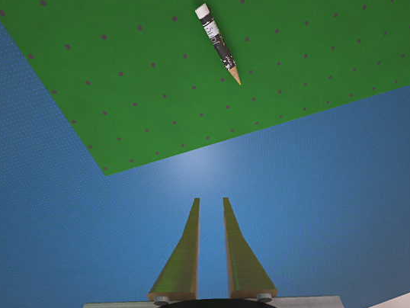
closer one? the marker near (217, 39) / the point at (321, 164)
Use a full sentence.
Comparing how far the marker near (217, 39) and the point at (321, 164) are from the camera, the nearer is the marker near (217, 39).
What distance is the point at (38, 14) from the camera at? (in cm) Use a full sentence.
The point at (38, 14) sits 25.8 centimeters from the camera.
Q: distance between the marker near (217, 39) and the point at (107, 187)? (in cm) Reply in plain English.
Straight-line distance, the marker near (217, 39) to the point at (107, 187): 113.9 centimeters.
Is the point at (76, 195) farther from the camera than the point at (86, 81)?
Yes.
distance the point at (38, 14) and the point at (86, 81)
(in cm) Use a full sentence.
The distance of the point at (38, 14) from the point at (86, 81) is about 9.0 centimeters.
What distance separates the point at (321, 164) from the point at (76, 195)? (in cm) Use a full sentence.
Taking depth into account, the point at (321, 164) and the point at (76, 195) are 155.9 centimeters apart.
